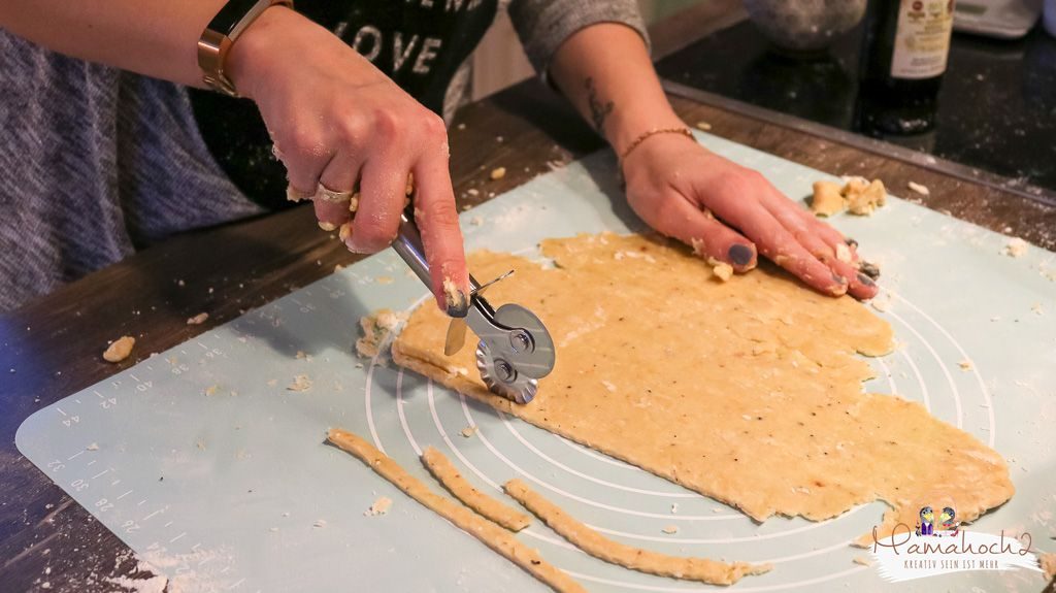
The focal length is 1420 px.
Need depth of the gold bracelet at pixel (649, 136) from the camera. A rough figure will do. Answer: By my estimate, the gold bracelet at pixel (649, 136) is 0.99 metres from the camera.
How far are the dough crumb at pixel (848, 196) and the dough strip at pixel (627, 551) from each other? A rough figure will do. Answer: A straight line from the dough crumb at pixel (848, 196) to the dough strip at pixel (627, 551) would be 0.37 metres long.
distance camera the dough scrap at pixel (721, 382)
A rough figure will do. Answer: From the lens, the dough scrap at pixel (721, 382) is about 0.82 metres away.
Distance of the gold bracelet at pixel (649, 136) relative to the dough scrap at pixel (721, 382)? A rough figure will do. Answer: distance from the dough scrap at pixel (721, 382) to the gold bracelet at pixel (649, 136) is roughly 0.23 metres
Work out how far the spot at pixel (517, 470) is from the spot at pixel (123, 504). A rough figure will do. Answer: The straight-line distance between the spot at pixel (517, 470) and the spot at pixel (123, 504) is 0.21 metres.
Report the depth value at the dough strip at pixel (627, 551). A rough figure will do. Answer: The range from the camera to the dough strip at pixel (627, 551) is 0.72 metres.
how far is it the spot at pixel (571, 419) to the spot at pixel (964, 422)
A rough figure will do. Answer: The spot at pixel (964, 422) lies at a distance from the spot at pixel (571, 419) of about 0.22 metres.
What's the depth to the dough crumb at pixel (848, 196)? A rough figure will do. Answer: In this image, the depth of the dough crumb at pixel (848, 196) is roughly 0.98 metres.
